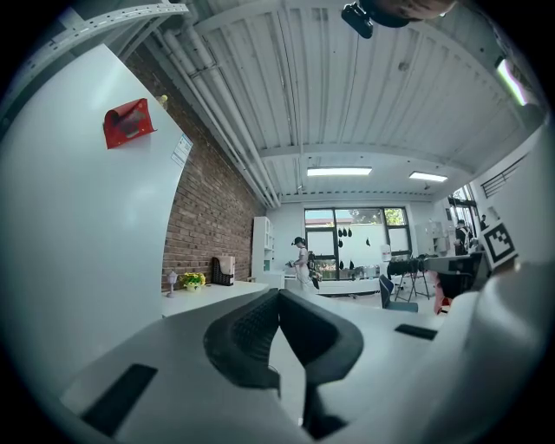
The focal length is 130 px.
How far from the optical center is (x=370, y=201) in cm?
382.3

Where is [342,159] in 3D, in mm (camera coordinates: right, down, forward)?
(1377, -1321, 2445)

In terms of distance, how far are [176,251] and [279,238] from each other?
10.079 feet

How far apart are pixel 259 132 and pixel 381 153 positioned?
2.249 meters

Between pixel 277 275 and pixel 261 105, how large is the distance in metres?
2.922

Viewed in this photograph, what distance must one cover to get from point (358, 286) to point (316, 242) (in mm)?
1852

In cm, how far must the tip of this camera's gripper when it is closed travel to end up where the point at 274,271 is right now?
309.7

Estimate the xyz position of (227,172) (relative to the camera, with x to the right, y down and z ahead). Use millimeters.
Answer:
(-807, -797, 1959)

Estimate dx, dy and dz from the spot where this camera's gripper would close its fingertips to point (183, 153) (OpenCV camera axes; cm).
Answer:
(-38.7, -32.6, 31.4)

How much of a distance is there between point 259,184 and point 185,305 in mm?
2525

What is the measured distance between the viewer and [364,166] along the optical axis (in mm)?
2106

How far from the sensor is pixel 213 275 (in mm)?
1433

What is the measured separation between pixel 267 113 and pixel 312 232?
3.429 m

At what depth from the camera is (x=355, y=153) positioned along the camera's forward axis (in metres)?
2.021

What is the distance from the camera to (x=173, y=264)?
0.951 metres

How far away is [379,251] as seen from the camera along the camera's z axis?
3564 millimetres

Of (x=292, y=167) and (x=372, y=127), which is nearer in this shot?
(x=372, y=127)

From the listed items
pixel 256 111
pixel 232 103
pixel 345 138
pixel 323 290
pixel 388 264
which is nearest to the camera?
pixel 232 103

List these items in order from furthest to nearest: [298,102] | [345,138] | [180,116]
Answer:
[345,138] → [298,102] → [180,116]

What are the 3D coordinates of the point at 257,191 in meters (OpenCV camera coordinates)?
(-0.517, -0.761, 3.207)

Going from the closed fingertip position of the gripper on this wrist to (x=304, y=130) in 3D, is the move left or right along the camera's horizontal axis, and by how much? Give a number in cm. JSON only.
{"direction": "right", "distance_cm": 43.7}

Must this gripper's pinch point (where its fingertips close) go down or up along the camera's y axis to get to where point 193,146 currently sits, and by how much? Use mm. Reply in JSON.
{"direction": "up", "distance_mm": 899}

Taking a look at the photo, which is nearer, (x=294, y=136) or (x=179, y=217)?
(x=179, y=217)

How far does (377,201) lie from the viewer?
12.335 ft

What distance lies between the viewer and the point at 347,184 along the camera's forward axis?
339.0 centimetres

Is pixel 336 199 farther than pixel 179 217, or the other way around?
pixel 336 199

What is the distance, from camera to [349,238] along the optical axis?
3.847 metres
